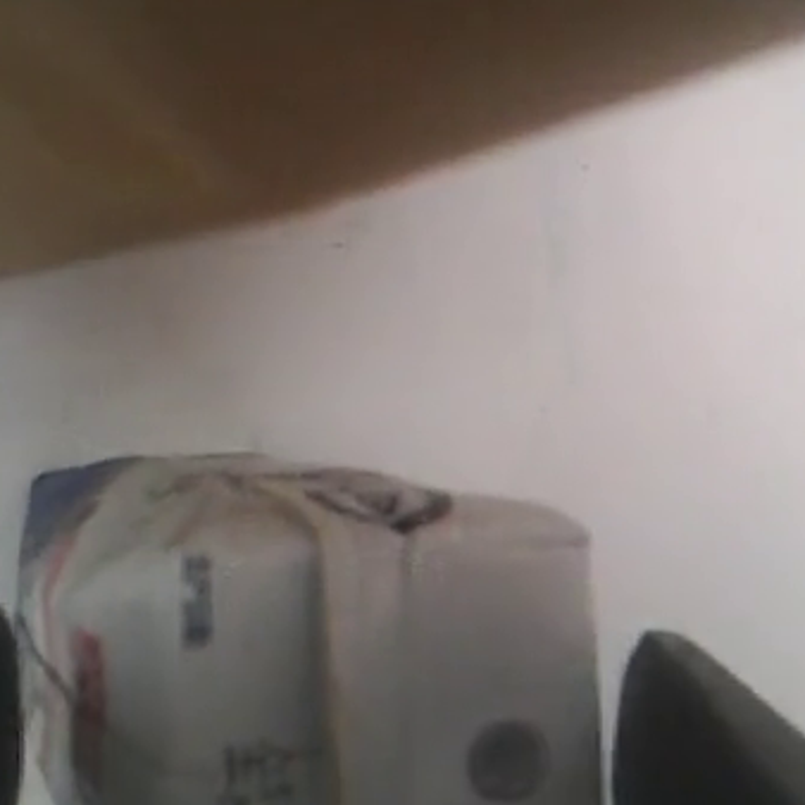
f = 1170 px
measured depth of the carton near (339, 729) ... 0.09m.
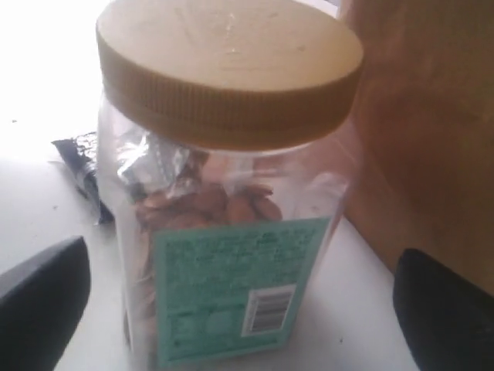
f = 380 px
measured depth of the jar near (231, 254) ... 0.13m.
